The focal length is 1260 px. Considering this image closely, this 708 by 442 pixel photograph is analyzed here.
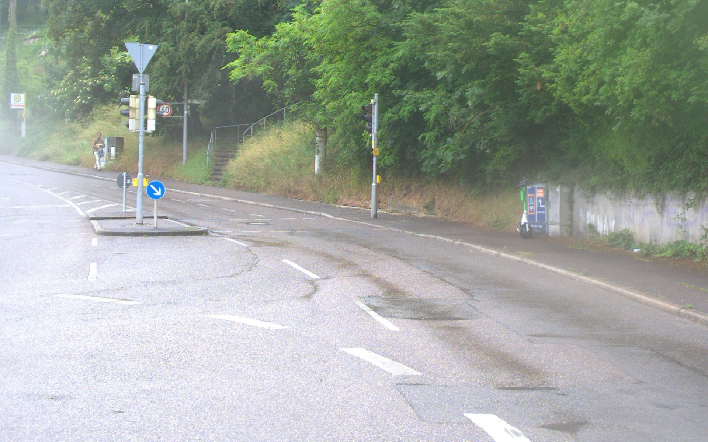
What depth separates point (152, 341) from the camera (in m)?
12.0

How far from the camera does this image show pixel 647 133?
22.5 meters

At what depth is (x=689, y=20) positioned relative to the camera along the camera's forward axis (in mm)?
18355

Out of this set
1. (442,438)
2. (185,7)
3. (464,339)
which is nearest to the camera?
(442,438)

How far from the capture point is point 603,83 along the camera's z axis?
2073 centimetres

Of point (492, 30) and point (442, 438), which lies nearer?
point (442, 438)

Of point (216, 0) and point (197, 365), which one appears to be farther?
point (216, 0)

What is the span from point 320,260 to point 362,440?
45.7ft

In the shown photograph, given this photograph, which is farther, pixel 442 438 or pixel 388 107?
pixel 388 107

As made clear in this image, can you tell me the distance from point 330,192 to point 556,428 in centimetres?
3269

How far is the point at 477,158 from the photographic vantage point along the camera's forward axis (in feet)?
108

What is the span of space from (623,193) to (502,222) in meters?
6.02

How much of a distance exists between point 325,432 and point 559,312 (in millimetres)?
7690

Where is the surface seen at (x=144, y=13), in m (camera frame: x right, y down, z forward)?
(-8.88, -8.66, 54.15)

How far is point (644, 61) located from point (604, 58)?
1032 mm

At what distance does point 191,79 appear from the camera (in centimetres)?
5187

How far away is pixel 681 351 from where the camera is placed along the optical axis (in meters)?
11.9

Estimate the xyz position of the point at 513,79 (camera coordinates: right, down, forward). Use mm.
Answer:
(3247, -2754, 25420)

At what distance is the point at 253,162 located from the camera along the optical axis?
1799 inches

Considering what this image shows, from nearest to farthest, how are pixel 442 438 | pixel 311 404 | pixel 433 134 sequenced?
pixel 442 438 < pixel 311 404 < pixel 433 134

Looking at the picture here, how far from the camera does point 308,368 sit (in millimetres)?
10462

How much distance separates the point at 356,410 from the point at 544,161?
75.1 feet

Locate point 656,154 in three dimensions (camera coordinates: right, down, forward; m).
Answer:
(5.36, -1.08, 22.23)
